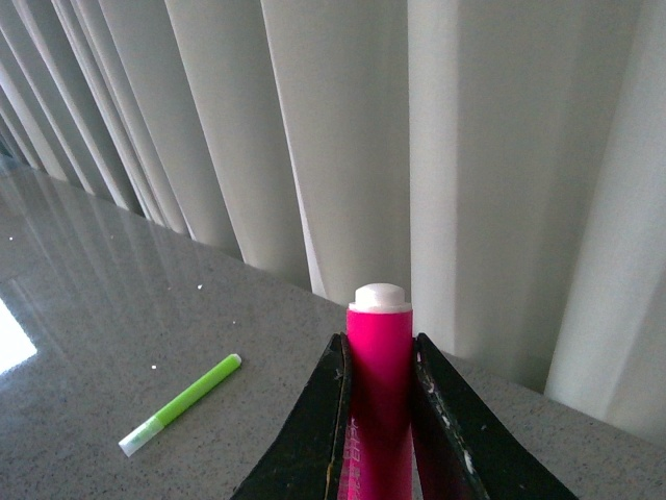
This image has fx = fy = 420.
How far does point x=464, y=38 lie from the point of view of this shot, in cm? about 25.9 centimeters
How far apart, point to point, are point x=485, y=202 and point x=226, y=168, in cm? about 30.2 centimeters
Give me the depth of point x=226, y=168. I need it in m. about 0.491 meters
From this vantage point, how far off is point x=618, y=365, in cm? about 30.4 centimeters
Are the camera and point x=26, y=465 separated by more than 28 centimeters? yes
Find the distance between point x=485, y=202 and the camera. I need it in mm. about 329 millimeters
